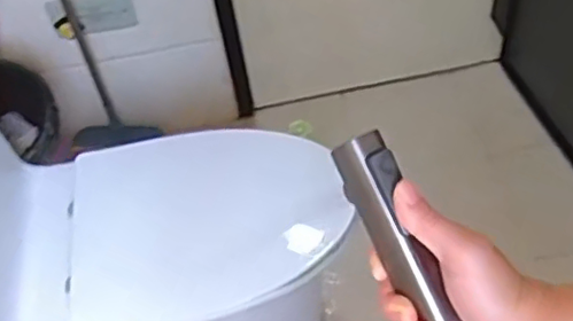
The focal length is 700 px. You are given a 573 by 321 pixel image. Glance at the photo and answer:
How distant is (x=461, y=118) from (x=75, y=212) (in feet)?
3.343

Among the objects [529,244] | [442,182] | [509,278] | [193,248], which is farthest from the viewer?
[442,182]

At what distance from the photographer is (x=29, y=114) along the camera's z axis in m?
1.445

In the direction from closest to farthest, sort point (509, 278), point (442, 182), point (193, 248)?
point (509, 278) < point (193, 248) < point (442, 182)

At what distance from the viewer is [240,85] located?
178.4 cm

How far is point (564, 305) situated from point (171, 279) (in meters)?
0.815

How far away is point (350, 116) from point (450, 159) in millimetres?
284

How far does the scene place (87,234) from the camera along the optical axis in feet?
3.627

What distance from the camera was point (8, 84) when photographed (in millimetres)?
1381

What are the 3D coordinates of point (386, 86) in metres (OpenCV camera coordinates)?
(0.262, -0.194, 1.839)

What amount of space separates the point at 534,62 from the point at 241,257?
1.072m

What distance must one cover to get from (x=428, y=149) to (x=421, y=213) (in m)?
1.394

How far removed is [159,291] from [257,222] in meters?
0.197

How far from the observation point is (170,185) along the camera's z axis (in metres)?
1.176

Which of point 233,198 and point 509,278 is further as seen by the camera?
point 233,198

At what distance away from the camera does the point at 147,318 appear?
108.2 cm

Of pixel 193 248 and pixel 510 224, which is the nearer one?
pixel 193 248

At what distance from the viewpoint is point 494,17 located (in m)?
1.968

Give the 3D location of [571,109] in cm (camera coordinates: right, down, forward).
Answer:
(68.3, -12.2, 167.8)

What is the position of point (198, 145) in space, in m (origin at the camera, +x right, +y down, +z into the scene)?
(-0.152, -0.026, 1.206)

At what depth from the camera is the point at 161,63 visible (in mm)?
1660

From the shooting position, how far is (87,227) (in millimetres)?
1113
